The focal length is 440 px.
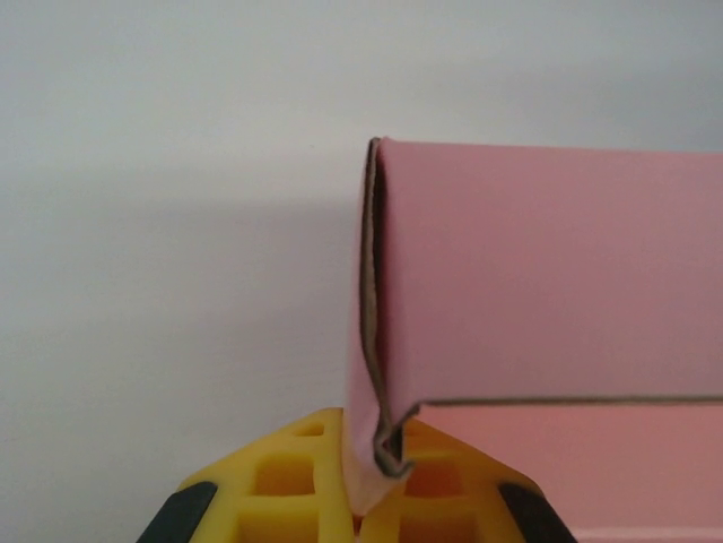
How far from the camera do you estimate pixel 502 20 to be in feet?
1.252

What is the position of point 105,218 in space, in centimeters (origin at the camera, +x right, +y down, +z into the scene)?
(-12.9, -2.7, 22.6)

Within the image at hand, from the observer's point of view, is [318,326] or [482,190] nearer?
[482,190]

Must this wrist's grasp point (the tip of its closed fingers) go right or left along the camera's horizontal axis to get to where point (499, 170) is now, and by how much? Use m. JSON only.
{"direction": "right", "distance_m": 0.025}

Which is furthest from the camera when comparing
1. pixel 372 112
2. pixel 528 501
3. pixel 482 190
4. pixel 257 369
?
pixel 372 112

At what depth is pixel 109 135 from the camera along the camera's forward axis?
9.98 inches

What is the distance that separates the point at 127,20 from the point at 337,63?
0.149m

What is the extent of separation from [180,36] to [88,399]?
25.0cm

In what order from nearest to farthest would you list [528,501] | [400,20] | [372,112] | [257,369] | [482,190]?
[528,501], [482,190], [257,369], [372,112], [400,20]

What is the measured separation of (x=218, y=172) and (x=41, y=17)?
0.179m

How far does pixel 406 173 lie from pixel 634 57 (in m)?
0.422

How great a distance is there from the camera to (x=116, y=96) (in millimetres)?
269

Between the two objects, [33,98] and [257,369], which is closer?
[257,369]

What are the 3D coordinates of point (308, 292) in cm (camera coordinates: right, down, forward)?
(-2.4, 1.0, 22.3)

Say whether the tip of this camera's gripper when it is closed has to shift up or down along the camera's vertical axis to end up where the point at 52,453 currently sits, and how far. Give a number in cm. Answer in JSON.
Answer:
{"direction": "down", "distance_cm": 3.6}

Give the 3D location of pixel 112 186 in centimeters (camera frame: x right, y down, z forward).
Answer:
(-13.2, -4.6, 23.7)

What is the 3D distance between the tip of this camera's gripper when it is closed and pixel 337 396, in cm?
10.9

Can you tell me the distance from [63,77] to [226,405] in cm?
23.1

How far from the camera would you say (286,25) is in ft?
1.084

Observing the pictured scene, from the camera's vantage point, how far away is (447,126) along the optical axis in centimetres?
30.2

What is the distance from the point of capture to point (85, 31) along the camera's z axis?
294 millimetres

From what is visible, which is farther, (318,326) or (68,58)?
(68,58)

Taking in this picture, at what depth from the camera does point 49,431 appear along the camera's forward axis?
17.4 cm

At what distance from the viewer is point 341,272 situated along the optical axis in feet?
0.760

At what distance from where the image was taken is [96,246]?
0.218 m

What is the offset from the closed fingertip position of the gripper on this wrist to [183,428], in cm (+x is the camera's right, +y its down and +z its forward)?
(-7.4, 3.0, 9.0)

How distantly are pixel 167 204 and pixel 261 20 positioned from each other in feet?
0.590
